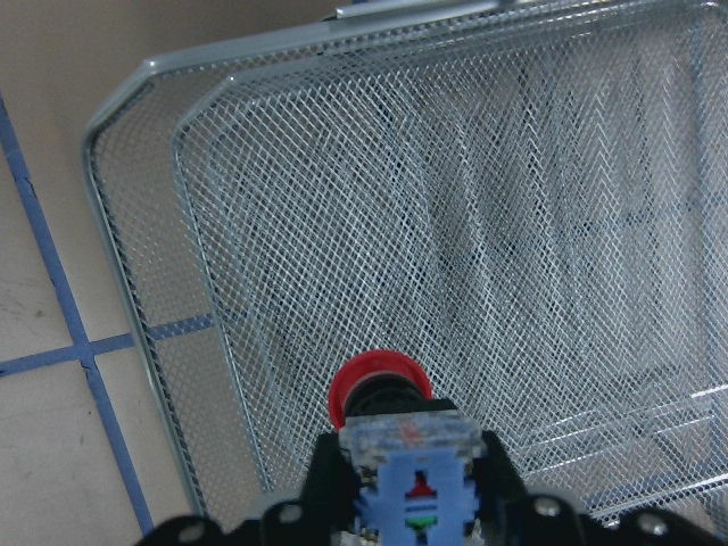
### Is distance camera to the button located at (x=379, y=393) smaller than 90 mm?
no

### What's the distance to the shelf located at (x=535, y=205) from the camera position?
around 350 mm

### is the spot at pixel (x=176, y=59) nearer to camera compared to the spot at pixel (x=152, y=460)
yes

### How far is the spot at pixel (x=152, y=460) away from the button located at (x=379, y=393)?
around 269 mm

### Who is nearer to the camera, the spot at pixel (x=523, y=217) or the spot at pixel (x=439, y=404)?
the spot at pixel (x=439, y=404)

